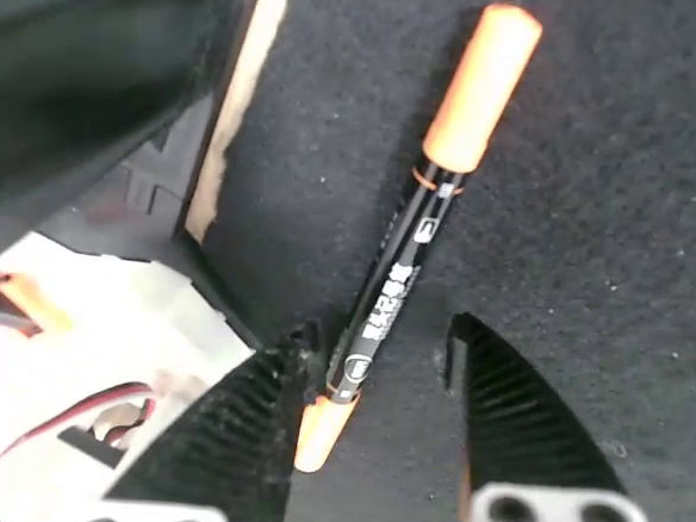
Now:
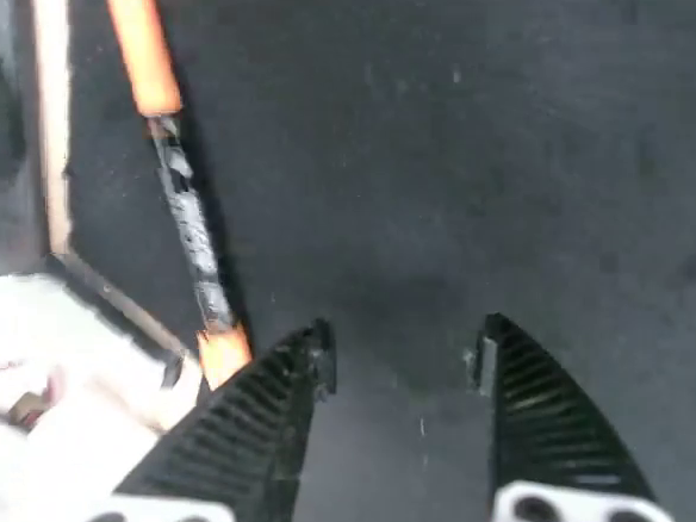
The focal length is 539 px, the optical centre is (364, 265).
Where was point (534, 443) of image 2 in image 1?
on the gripper
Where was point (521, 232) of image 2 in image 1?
out of view
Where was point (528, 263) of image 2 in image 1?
out of view
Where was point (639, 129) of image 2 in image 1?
out of view
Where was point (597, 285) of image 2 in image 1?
out of view
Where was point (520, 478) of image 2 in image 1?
on the gripper
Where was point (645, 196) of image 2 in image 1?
out of view
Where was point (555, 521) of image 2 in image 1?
on the gripper
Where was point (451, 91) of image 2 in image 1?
out of view
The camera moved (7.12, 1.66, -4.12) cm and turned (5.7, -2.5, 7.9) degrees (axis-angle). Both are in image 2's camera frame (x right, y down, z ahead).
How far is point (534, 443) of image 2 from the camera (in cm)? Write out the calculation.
Match in image 1: it moves with the camera, so can't triangulate
Depth by eye ≈ 9.1 cm
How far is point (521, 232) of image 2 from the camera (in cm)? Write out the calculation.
Match in image 1: out of view, so can't triangulate
Depth by eye ≈ 14.5 cm
